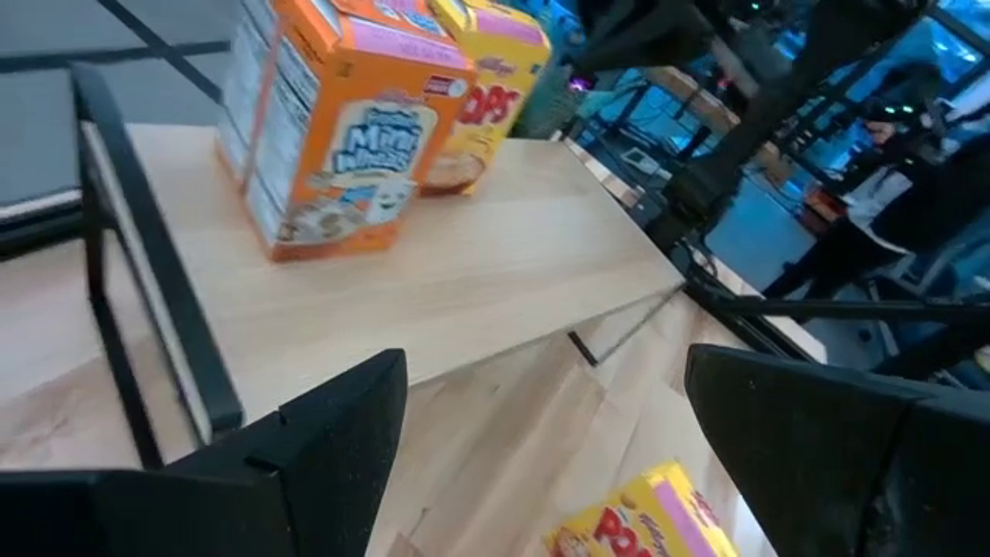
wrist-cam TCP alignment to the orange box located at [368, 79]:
Left 6.2 centimeters and up 6.4 centimeters.
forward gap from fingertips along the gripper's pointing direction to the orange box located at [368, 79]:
11.7 centimeters.
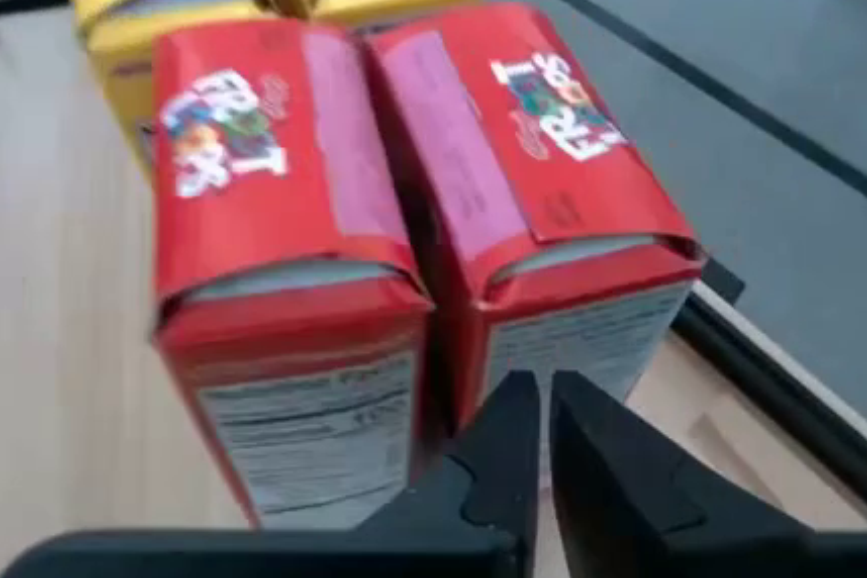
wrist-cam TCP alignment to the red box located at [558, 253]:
Right 0.1 centimeters and up 2.5 centimeters.
